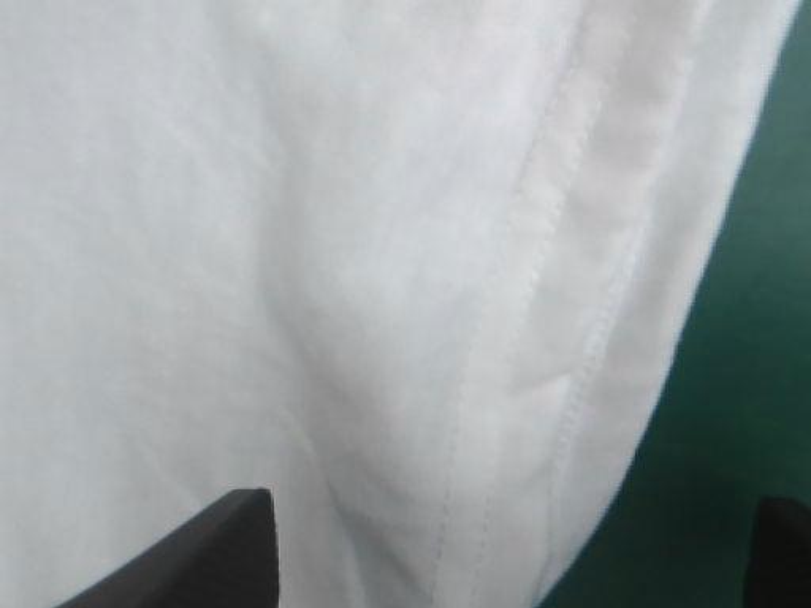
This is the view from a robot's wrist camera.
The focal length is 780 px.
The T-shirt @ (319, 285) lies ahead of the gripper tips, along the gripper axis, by 21 millimeters.
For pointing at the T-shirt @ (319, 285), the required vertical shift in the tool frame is up.
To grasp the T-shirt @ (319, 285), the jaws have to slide left.
